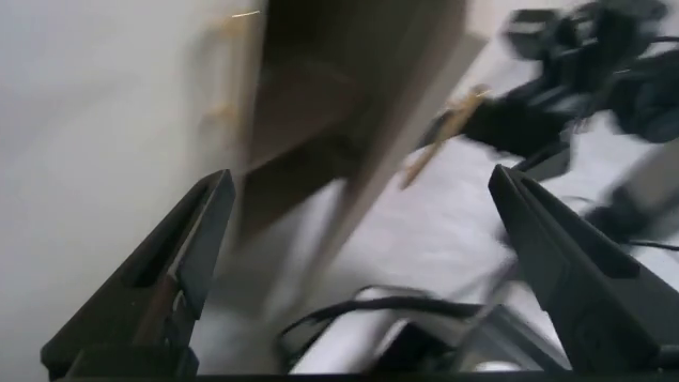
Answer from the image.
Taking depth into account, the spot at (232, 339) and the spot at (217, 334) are 3.4 centimeters apart.
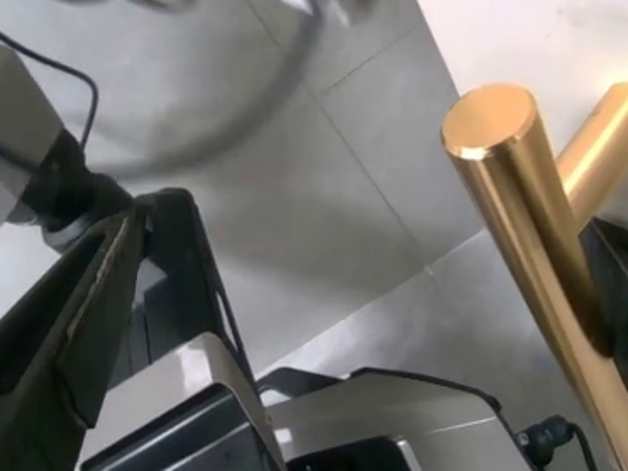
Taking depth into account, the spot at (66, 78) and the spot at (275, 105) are 23.0 centimeters apart.
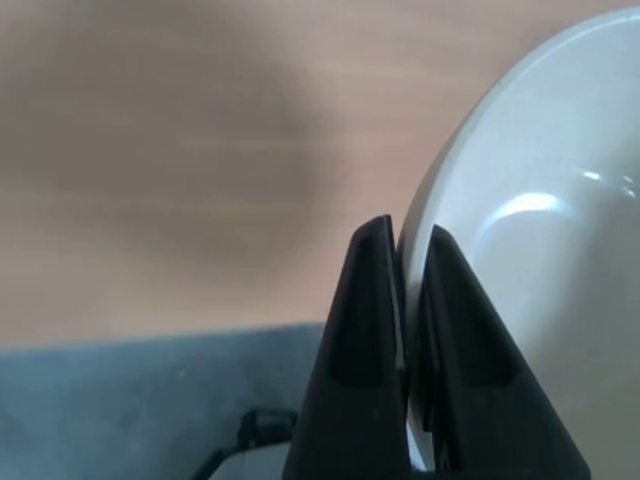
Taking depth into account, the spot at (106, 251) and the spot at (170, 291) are 3.0 centimeters apart.
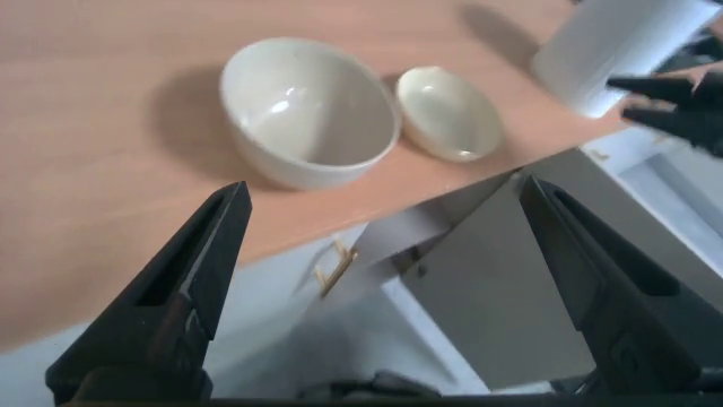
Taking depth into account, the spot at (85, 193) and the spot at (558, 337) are 80.2 centimeters apart.
